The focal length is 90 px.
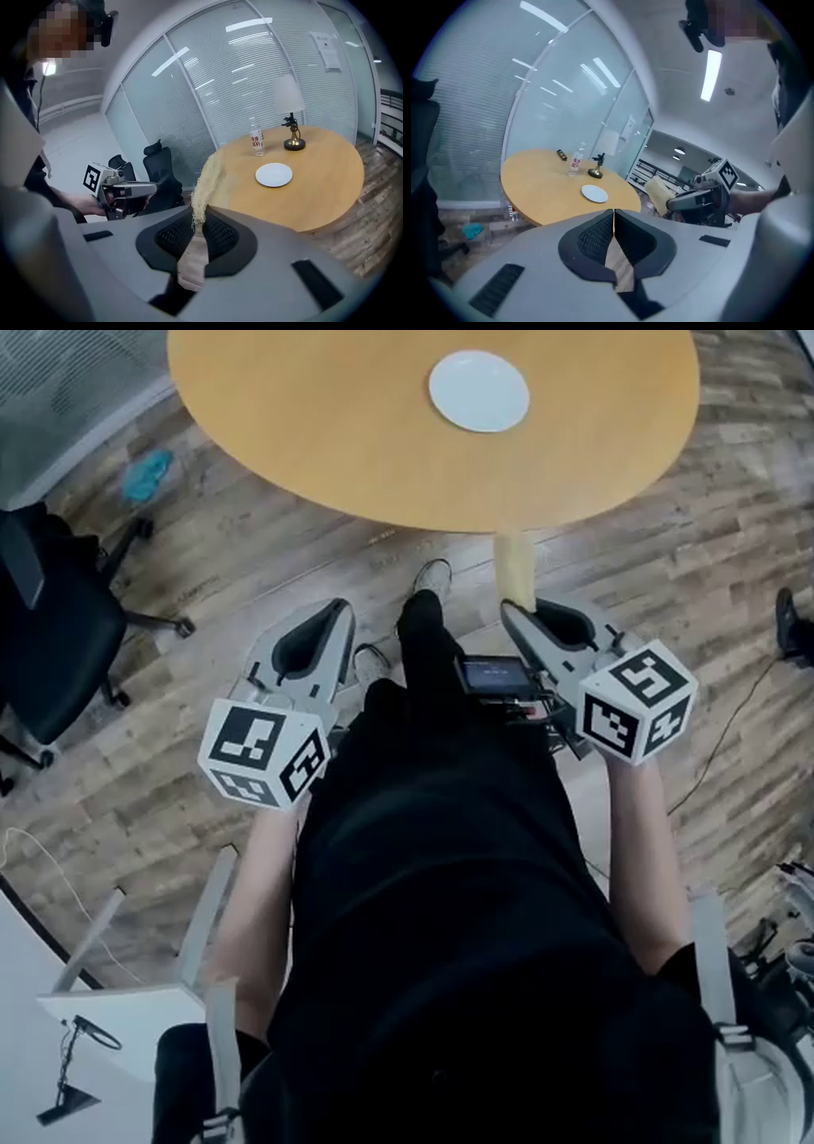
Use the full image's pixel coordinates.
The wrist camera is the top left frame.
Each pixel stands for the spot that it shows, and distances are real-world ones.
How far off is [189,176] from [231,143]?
953mm

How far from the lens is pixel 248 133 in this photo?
3.239ft

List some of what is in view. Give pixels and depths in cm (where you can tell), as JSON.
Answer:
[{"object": "water bottle", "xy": [256, 143]}, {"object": "small black-and-brass stand", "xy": [294, 142]}, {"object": "plate", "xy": [274, 174], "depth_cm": 34.1}]

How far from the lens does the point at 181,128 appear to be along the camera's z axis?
1259 mm

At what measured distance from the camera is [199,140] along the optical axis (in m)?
1.26

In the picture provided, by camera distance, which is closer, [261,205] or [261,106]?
[261,205]

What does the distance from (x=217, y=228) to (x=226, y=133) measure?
1.10m

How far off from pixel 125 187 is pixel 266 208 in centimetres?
39.6

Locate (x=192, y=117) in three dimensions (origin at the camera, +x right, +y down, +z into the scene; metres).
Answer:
(-0.111, -0.526, 1.138)

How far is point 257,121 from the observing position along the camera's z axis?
89.5cm

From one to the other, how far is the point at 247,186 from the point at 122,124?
235.5 centimetres

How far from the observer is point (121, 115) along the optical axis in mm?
1492

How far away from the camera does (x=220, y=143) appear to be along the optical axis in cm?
116.2

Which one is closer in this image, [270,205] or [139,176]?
[270,205]

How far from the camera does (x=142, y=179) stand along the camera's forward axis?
221.0 centimetres

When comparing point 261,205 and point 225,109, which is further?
point 225,109

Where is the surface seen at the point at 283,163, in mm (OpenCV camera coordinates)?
(395, 17, 376)

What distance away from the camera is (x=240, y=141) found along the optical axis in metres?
0.89
